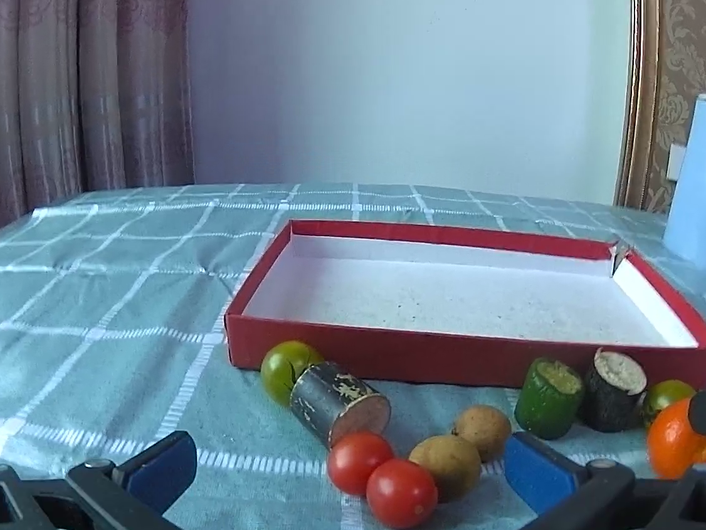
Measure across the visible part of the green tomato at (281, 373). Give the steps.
Actual size ~ 3.1 cm
Edges: (267, 393), (304, 343)
Size in pixels = sqrt((304 - 267)**2 + (393 - 343)**2) = 62 px
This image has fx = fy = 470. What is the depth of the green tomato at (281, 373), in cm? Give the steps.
Depth = focal length * actual size / size in pixels = 470 * 3.1 / 62 = 23.5 cm
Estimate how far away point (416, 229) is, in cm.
40.4
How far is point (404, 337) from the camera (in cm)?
24.0
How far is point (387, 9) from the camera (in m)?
1.009
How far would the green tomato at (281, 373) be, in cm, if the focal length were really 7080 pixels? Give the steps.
Depth = focal length * actual size / size in pixels = 7080 * 3.1 / 62 = 354.0 cm
